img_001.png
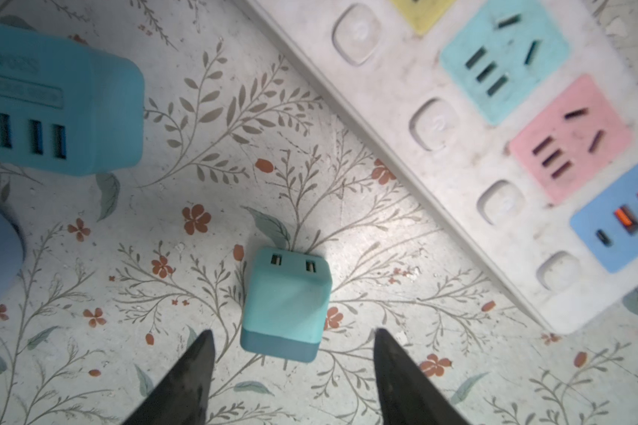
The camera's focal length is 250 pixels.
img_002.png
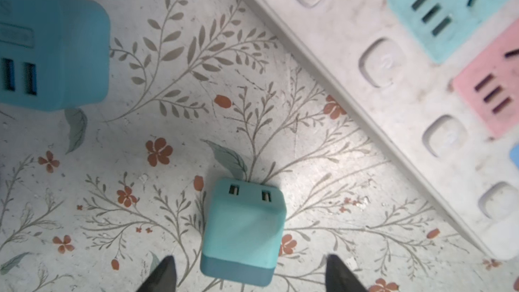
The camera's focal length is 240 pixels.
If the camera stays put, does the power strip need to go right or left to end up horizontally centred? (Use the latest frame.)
Left

